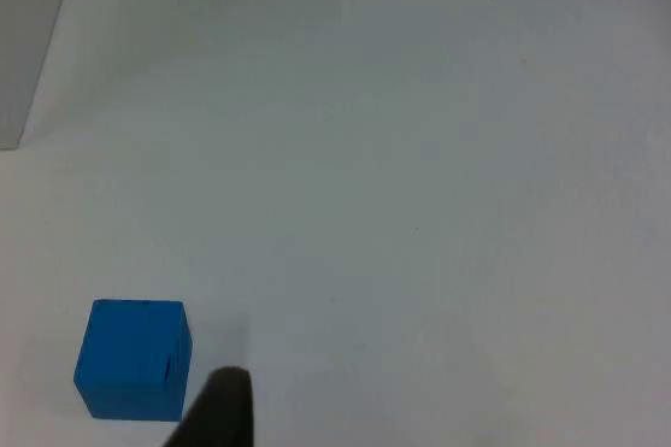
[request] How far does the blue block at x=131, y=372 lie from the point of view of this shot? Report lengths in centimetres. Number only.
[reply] 37.7
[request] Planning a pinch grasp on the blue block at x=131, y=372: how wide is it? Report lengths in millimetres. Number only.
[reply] 64
